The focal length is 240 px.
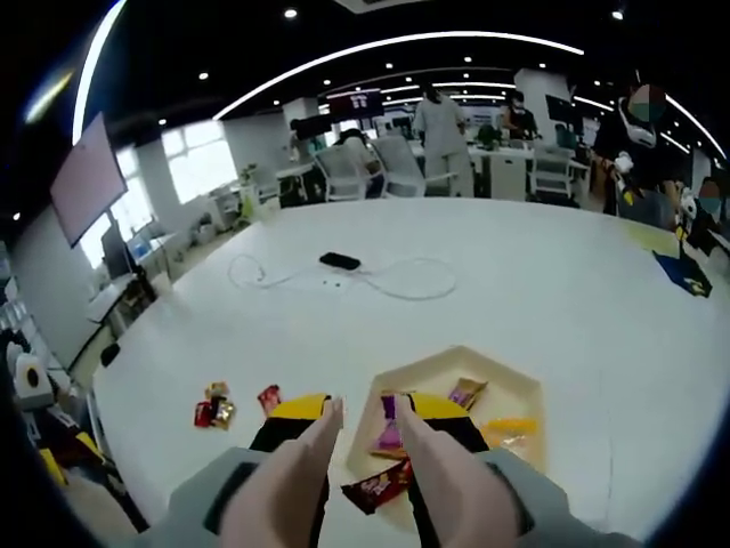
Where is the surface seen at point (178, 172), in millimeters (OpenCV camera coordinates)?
(-3852, -2230, 3373)

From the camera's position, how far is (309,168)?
141.52 inches

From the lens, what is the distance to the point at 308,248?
2.218 ft

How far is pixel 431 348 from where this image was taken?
0.322 meters

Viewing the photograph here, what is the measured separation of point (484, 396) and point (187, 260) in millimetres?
4634

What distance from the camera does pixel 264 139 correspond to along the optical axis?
4.966 m

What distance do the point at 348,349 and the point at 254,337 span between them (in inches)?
7.35

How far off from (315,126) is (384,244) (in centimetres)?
372.9

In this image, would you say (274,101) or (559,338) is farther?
(274,101)

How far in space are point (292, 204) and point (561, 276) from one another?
3.750 m

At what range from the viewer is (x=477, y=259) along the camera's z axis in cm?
47.8

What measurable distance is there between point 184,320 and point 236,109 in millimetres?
6244

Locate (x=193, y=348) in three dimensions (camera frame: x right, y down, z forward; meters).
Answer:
(-0.369, 0.138, 0.397)

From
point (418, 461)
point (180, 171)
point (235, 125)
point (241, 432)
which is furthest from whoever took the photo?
point (235, 125)

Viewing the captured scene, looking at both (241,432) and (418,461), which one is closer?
(418,461)

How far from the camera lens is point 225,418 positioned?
25.5 cm

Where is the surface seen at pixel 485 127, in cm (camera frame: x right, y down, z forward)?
(140.8, -188.7, 223.4)

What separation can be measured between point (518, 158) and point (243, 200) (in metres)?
4.126

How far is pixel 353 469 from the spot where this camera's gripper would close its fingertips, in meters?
0.160

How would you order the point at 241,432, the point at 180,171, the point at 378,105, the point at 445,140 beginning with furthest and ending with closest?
the point at 180,171 > the point at 378,105 > the point at 445,140 > the point at 241,432

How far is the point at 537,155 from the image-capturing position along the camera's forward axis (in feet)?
5.916

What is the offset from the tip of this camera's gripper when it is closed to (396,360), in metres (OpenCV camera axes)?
(0.026, 0.050, 0.190)

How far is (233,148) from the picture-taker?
435.9 centimetres

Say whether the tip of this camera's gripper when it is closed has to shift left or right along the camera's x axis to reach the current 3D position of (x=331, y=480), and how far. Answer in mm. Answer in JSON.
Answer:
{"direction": "left", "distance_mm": 51}

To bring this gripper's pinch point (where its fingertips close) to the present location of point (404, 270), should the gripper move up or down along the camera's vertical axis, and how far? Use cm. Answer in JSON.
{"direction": "up", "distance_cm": 8.2}

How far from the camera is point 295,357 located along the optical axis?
0.349 m
